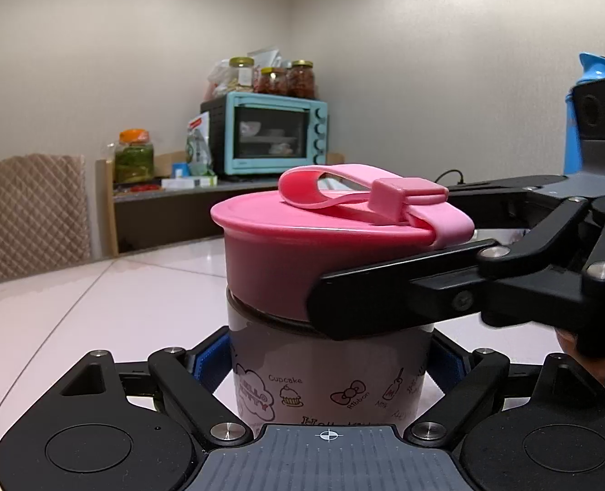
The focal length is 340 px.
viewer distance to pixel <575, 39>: 0.572 meters
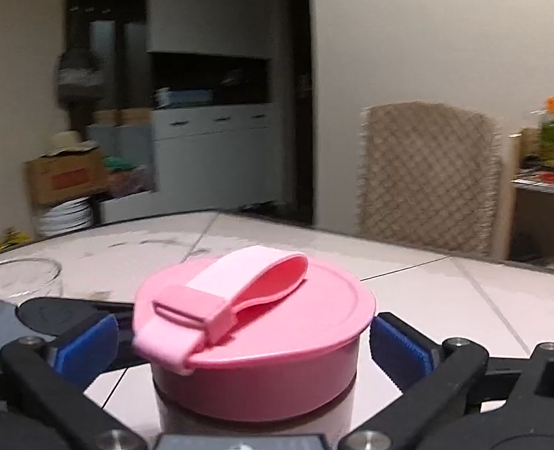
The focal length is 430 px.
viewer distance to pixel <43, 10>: 1.995 meters
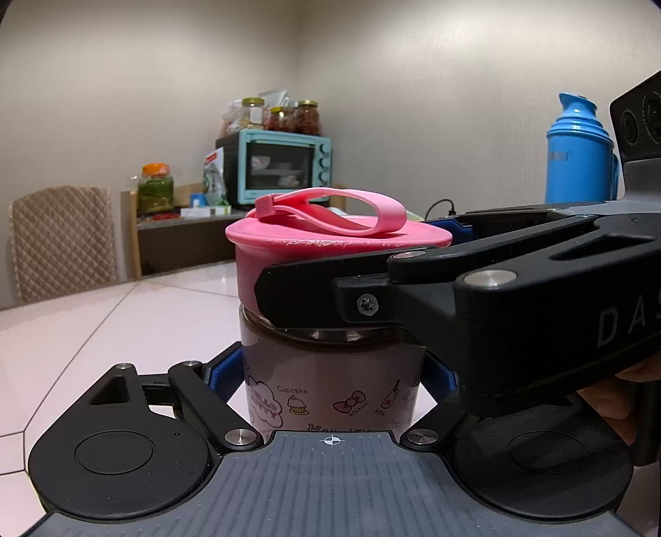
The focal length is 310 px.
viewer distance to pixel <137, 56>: 0.850 meters
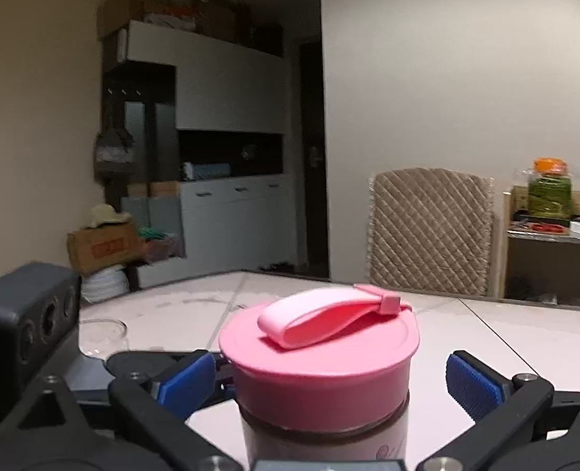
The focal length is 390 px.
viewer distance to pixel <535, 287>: 1.022 meters
